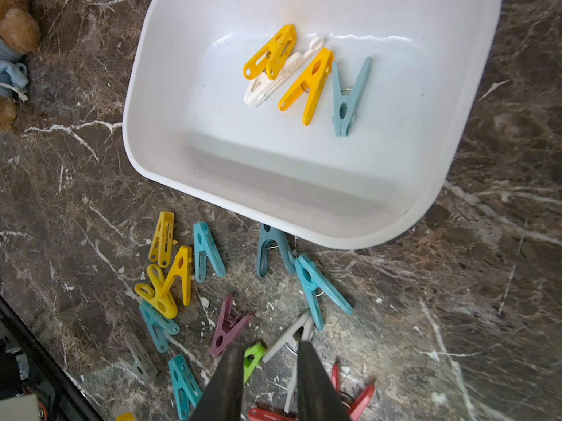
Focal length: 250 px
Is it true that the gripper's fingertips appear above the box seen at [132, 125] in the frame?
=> no
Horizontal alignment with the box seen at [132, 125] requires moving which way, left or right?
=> left
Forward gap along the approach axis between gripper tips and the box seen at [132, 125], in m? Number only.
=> 0.164
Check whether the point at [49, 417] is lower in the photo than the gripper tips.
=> yes
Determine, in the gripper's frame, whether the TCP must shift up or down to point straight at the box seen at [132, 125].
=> up
